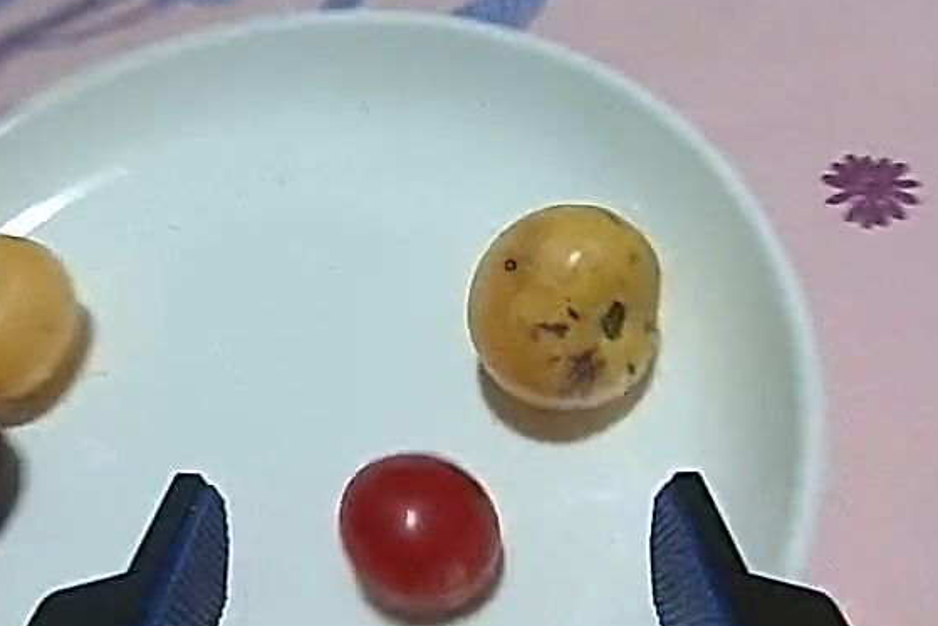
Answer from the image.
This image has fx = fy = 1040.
How wide is the pale yellow fruit located at (562, 309), for grasping purposes? No need to be exact. Answer in a sentence.
=> From the image, the width of the pale yellow fruit located at (562, 309) is estimated at 0.04 m.
How wide does the red tomato measure? No need to be exact. Answer in a sentence.
=> Measured across, the red tomato comes to 0.03 m.
